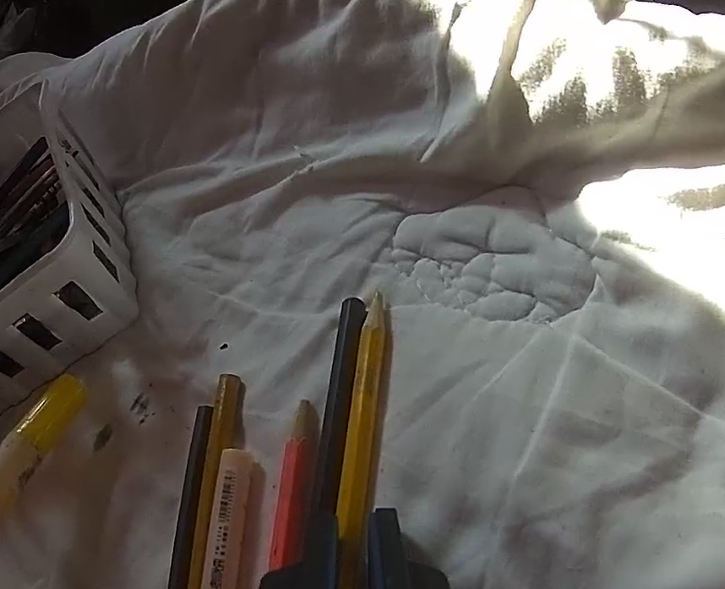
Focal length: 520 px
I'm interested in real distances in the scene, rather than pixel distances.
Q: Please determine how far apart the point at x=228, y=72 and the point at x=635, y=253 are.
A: About 190 millimeters.
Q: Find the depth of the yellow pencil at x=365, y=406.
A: About 137 millimeters.
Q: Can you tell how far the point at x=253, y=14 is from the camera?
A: About 205 millimeters.
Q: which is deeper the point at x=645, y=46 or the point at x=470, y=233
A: The point at x=470, y=233.
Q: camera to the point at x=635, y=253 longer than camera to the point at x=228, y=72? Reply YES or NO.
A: NO.
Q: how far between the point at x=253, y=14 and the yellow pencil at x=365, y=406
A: About 177 millimeters.
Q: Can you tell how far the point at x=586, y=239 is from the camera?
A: About 141 millimeters.
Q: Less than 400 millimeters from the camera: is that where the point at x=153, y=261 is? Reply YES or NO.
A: YES.
